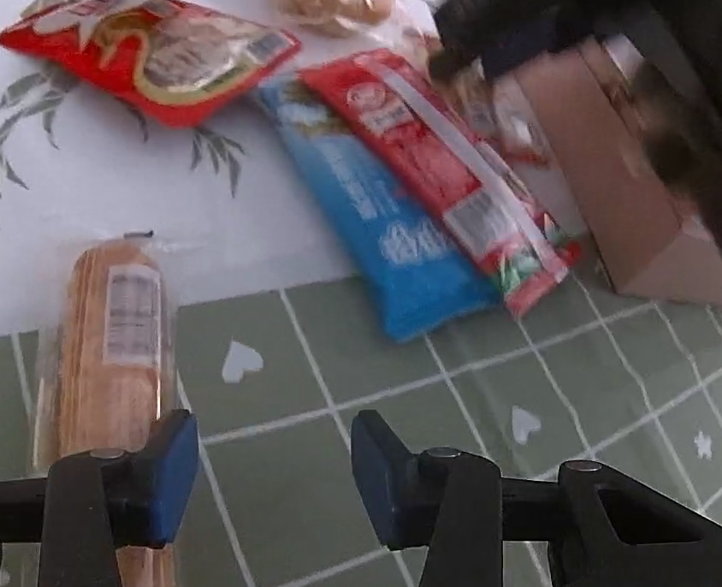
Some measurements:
Q: Which one's further back, the spot at pixel [479, 349] or the spot at pixel [348, 19]?
A: The spot at pixel [348, 19]
Q: how far the spot at pixel [466, 159] from the spot at pixel [479, 349]
A: Around 8.5 cm
Q: Give an estimate of the distance between the spot at pixel [577, 550] and the spot at pixel [348, 19].
A: Around 30.3 cm
